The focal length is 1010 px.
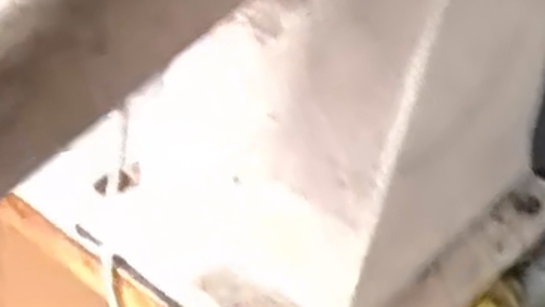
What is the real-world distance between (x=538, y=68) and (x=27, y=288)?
2.133 feet

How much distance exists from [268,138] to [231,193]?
1.44 inches

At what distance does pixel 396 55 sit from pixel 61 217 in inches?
8.85

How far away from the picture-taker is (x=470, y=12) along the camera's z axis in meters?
0.412

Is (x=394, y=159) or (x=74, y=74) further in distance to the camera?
(x=394, y=159)

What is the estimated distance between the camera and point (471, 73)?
437 millimetres

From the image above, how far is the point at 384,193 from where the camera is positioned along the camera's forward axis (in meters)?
0.425

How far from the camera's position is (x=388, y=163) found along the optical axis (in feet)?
1.384

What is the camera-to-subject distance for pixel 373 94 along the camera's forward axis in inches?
16.33

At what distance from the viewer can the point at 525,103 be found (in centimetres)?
49.0

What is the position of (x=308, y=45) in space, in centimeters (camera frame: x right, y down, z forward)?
(1.6, -4.6, 43.4)

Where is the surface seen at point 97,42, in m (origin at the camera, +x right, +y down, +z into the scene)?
(-0.058, -0.037, 0.336)

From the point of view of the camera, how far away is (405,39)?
397mm

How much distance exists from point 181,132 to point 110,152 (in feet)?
0.141

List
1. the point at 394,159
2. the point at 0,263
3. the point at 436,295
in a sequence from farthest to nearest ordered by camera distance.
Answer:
the point at 0,263, the point at 436,295, the point at 394,159

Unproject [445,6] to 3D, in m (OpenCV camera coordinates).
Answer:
(0.068, -0.057, 0.395)

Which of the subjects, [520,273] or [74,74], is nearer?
[74,74]

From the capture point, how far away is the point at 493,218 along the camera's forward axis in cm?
51.1

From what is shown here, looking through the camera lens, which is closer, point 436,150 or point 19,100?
point 19,100

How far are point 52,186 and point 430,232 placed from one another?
8.02 inches

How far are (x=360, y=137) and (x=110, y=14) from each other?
133 millimetres

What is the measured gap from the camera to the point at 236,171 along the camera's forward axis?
18.76 inches

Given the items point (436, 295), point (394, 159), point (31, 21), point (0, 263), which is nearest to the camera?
point (31, 21)
